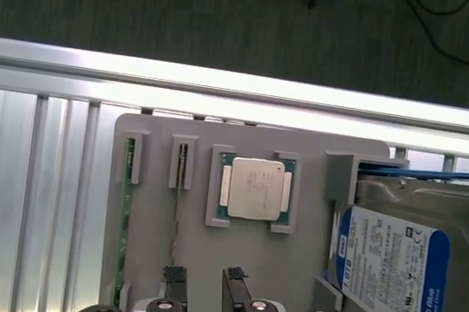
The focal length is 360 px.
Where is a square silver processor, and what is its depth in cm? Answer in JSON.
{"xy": [255, 196], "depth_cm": 25.4}
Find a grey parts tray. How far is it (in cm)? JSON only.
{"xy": [282, 255], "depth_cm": 26.9}
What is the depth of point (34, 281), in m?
0.275
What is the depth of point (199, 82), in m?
0.272
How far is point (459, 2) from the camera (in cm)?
112.7
